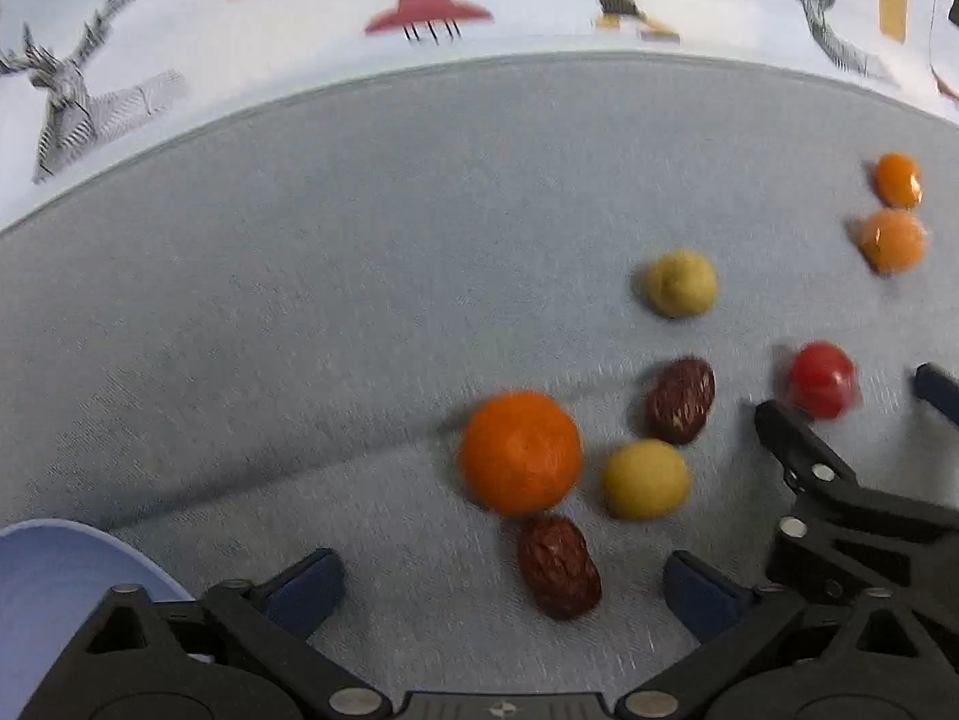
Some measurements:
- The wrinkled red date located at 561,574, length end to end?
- 3.1 cm.
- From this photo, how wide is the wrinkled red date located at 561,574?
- 1.9 cm.
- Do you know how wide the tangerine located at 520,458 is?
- 3.4 cm.
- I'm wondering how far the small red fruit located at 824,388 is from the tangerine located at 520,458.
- 11.9 cm.
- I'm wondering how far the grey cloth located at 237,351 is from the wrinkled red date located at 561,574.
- 13.2 cm.
